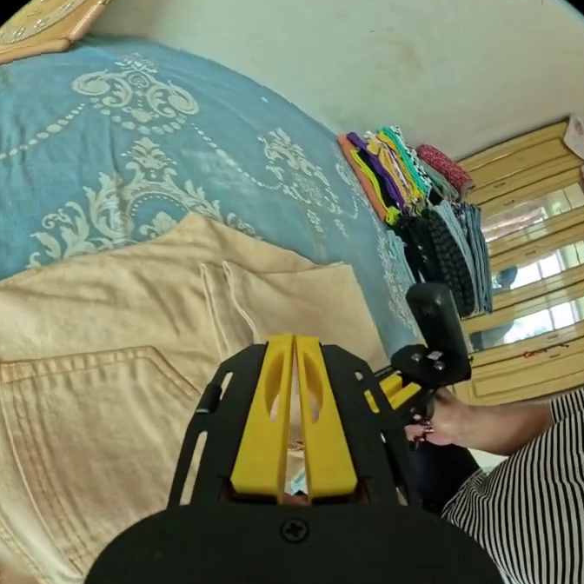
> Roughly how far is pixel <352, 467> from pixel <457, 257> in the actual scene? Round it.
approximately 102 cm
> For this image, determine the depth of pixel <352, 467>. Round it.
approximately 6 cm
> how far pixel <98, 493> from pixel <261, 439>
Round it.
approximately 19 cm
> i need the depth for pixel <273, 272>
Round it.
approximately 39 cm
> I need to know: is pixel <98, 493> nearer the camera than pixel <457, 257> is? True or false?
true
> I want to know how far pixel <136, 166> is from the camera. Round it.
approximately 30 cm
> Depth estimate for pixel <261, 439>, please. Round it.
approximately 7 cm
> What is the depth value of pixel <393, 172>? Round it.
approximately 96 cm
